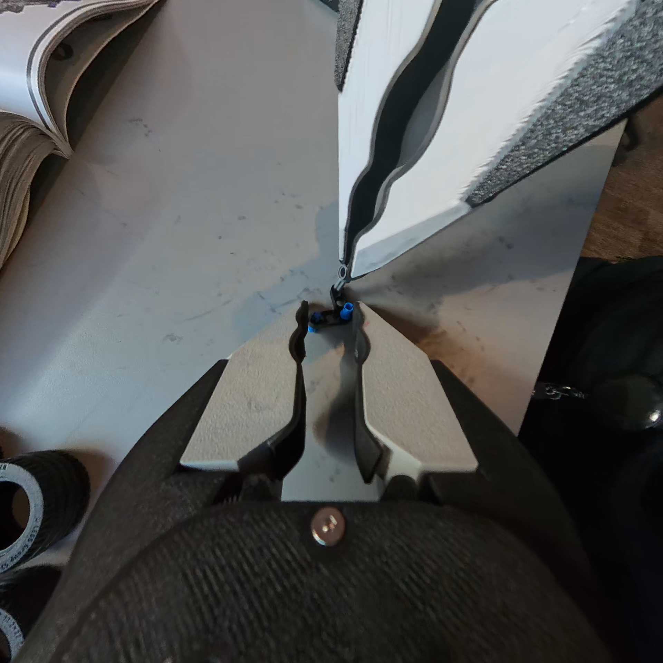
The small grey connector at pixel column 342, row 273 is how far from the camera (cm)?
14.3 centimetres
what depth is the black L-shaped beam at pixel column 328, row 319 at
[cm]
14.8 centimetres
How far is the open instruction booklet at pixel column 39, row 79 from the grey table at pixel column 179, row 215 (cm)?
8.9 centimetres
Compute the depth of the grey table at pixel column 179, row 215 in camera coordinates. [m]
0.164 metres
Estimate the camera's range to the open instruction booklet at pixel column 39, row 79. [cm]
14.4 centimetres
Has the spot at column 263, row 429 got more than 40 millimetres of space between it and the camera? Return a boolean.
True
